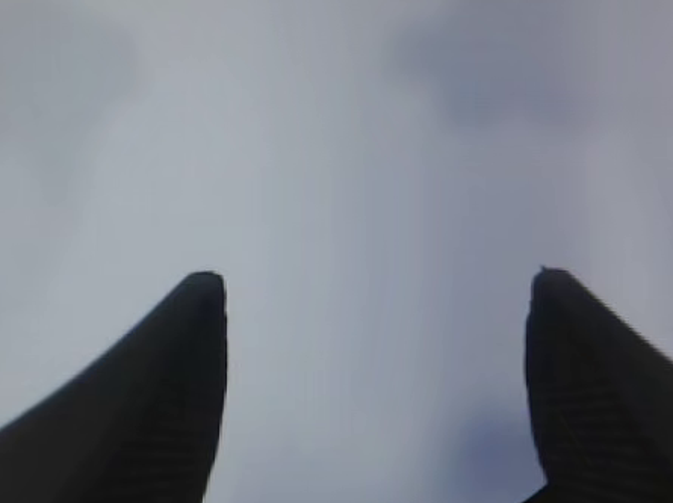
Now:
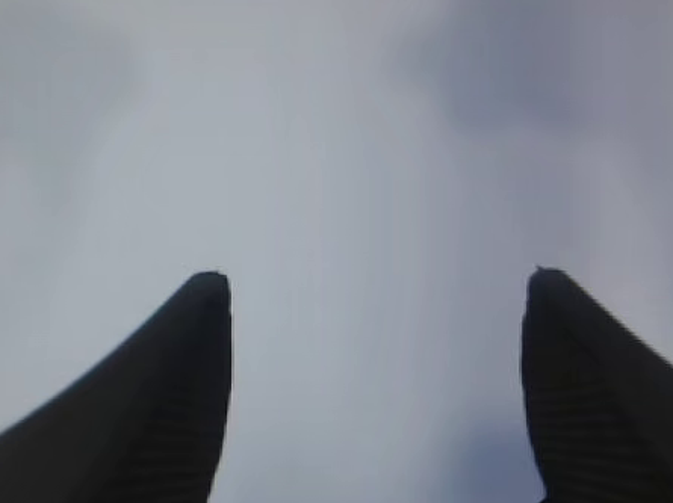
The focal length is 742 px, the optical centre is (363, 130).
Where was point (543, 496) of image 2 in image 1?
[544, 483]
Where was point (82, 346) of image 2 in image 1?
[81, 335]
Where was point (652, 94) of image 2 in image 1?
[653, 84]
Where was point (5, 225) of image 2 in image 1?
[4, 214]
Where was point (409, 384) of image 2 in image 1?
[408, 373]
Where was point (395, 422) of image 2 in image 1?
[394, 411]
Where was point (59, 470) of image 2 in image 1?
on the gripper
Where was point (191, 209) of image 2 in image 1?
[190, 198]
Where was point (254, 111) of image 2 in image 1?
[254, 100]
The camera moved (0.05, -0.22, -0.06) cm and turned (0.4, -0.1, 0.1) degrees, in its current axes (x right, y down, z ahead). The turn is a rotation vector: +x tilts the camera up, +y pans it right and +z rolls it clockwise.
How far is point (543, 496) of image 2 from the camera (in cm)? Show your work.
Same point in image 1: (544, 483)
Lens distortion: small
Without the rotation = (544, 483) rotated by (-0.4, 0.1, -0.1) degrees = (547, 489)
Shift in y = 489 - 496 = -7 px, too small to triangulate
Depth ≈ 31.6 cm
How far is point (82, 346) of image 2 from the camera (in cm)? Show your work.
Same point in image 1: (81, 335)
Lens distortion: small
Without the rotation = (81, 335) rotated by (-0.4, 0.1, -0.1) degrees = (82, 341)
Shift in y = 341 - 346 = -5 px, too small to triangulate
Depth ≈ 30.3 cm
